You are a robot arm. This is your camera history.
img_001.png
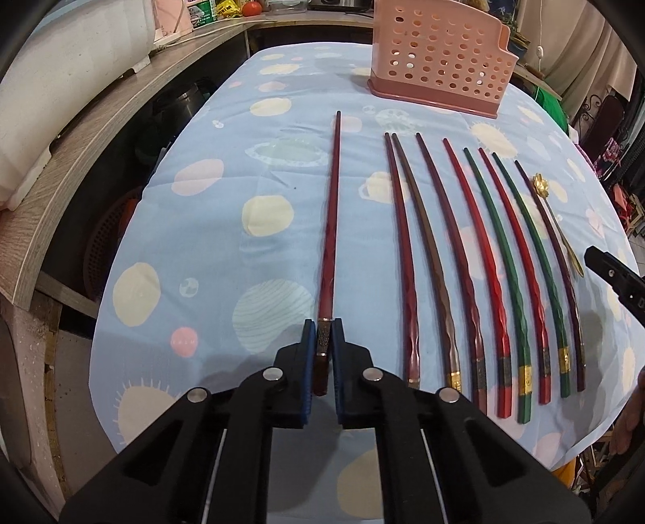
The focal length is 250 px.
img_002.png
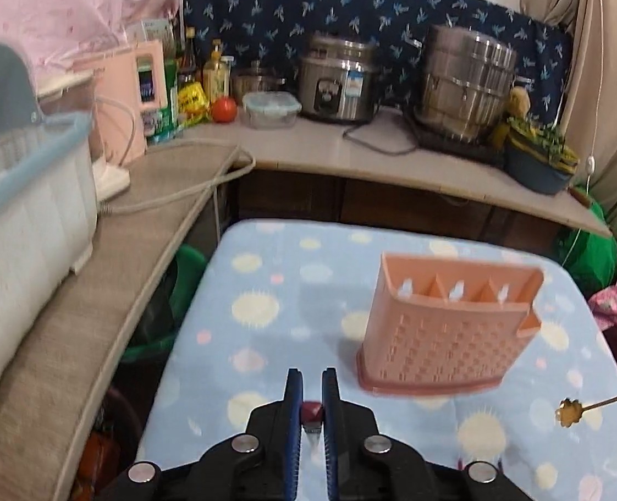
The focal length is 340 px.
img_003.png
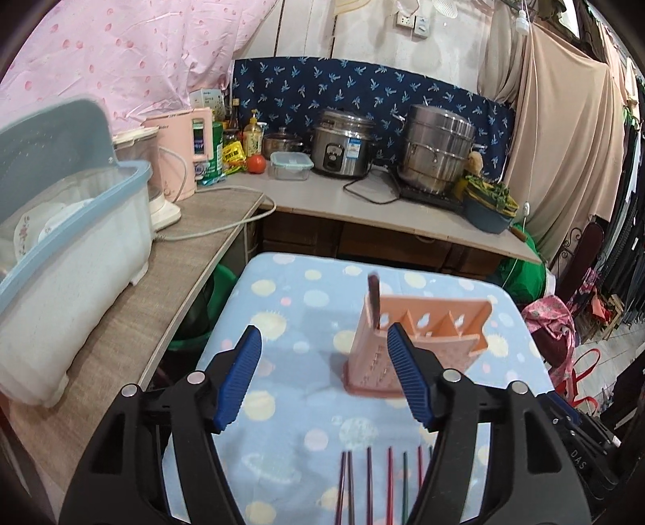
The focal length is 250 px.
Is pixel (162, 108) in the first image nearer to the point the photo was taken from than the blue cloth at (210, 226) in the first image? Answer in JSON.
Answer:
{"estimate": false}
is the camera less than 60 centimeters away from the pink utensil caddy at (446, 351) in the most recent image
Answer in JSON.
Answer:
{"estimate": true}
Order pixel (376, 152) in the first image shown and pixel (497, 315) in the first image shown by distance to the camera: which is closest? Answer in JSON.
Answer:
{"estimate": "pixel (497, 315) in the first image shown"}
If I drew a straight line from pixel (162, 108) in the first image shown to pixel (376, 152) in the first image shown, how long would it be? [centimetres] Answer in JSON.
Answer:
{"estimate_cm": 52.0}
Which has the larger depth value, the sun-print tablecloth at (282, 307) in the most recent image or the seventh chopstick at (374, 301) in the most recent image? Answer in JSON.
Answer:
{"estimate": "sun-print tablecloth"}
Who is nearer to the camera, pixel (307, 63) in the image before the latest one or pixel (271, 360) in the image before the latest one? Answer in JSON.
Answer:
{"estimate": "pixel (271, 360) in the image before the latest one"}
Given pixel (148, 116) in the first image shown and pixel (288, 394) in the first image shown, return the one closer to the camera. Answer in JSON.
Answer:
{"estimate": "pixel (288, 394) in the first image shown"}
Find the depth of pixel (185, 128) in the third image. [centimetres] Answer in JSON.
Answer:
{"estimate_cm": 49.9}
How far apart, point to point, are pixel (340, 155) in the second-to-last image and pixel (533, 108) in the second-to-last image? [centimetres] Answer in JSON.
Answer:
{"estimate_cm": 84.8}
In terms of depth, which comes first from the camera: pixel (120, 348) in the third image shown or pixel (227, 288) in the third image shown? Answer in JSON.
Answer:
{"estimate": "pixel (120, 348) in the third image shown"}
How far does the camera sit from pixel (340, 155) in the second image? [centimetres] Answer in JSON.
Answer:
{"estimate_cm": 76.8}
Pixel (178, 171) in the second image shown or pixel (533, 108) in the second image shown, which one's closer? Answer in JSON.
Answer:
{"estimate": "pixel (178, 171) in the second image shown"}
